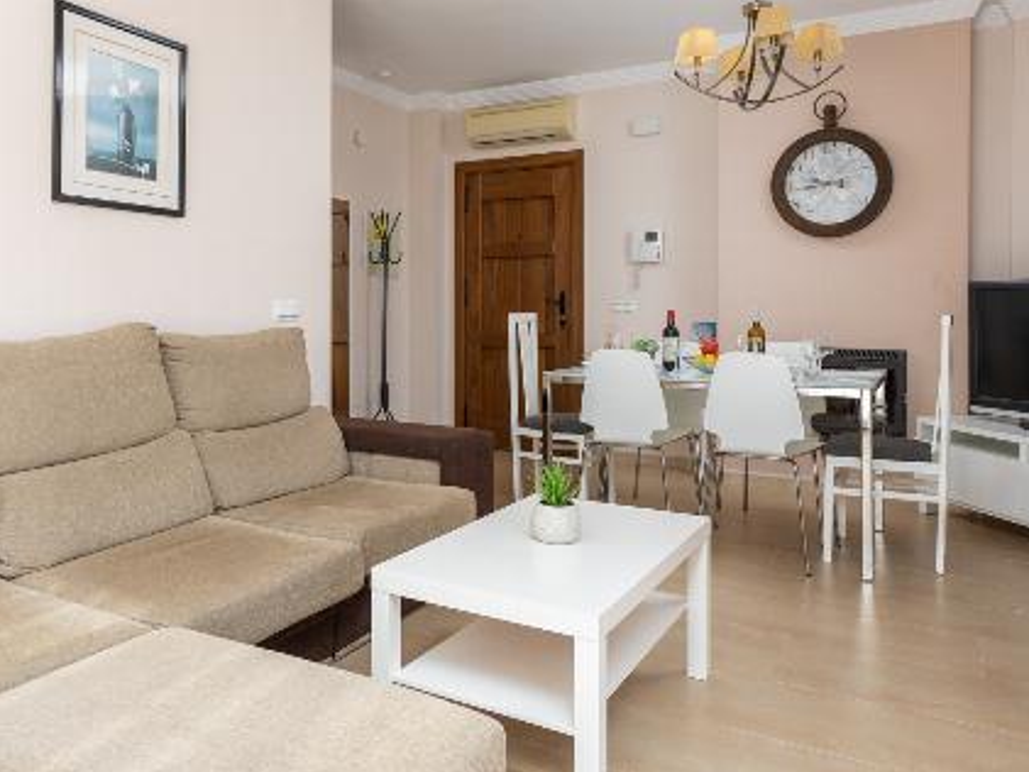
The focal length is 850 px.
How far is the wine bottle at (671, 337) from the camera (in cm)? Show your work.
Opposite edges: (670, 309), (670, 372)
True size ~ 30.7 cm
Size in pixels = 372 - 309 = 63 px
Depth = focal length * true size / size in pixels = 850 * 30.7 / 63 = 414.2 cm
